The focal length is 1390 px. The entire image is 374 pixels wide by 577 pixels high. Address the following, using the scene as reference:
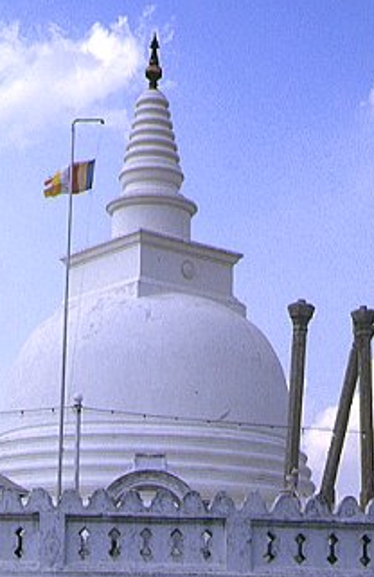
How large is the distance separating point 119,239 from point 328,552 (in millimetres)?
26306

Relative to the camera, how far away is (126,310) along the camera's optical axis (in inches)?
1571

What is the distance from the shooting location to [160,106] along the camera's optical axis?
45.8 metres

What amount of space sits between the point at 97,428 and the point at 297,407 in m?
8.22

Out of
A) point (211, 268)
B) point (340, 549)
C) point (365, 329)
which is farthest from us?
point (211, 268)

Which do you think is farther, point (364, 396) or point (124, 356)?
point (124, 356)

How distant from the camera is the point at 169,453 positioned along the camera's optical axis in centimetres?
3682

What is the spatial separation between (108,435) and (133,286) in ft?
17.9

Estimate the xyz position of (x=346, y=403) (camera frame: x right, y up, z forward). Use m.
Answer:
(3.54, -2.56, 30.83)

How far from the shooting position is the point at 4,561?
16.1 meters

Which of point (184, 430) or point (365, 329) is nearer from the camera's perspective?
point (365, 329)

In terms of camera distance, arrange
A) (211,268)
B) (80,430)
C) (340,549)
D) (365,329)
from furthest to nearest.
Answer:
(211,268), (80,430), (365,329), (340,549)

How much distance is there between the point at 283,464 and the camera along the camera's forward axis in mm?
38545

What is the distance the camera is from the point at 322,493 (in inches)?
1232

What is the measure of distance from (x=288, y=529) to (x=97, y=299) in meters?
25.4

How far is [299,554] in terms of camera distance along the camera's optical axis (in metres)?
16.2

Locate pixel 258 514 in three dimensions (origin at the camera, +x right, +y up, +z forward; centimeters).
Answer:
(84, -267, 1626)

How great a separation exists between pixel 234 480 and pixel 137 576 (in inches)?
830

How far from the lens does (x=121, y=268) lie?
138ft

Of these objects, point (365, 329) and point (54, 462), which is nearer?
point (365, 329)

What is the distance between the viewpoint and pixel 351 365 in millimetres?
30641

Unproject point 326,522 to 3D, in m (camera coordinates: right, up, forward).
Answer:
(1.64, -2.75, 16.24)

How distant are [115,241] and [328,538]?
26.4 meters
